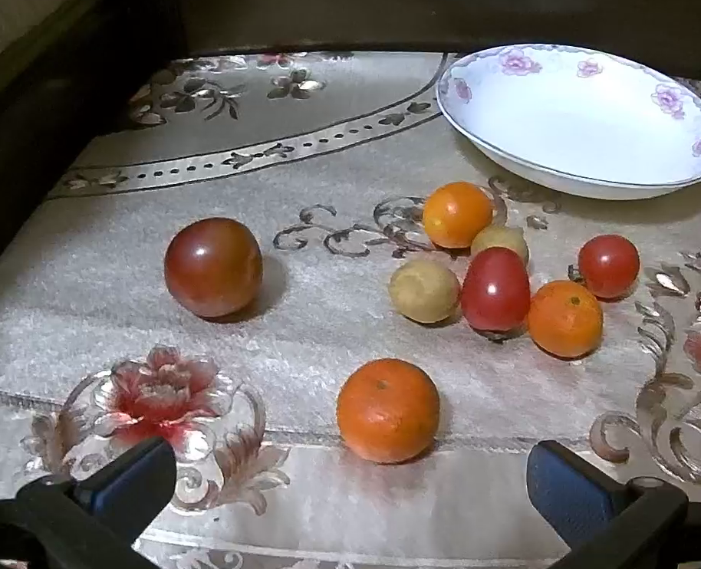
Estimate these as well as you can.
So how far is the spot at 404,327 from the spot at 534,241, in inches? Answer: 3 inches
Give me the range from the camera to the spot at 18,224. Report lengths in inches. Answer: 12 inches
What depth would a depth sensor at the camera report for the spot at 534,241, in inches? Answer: 11 inches
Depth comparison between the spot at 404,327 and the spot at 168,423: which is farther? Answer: the spot at 404,327
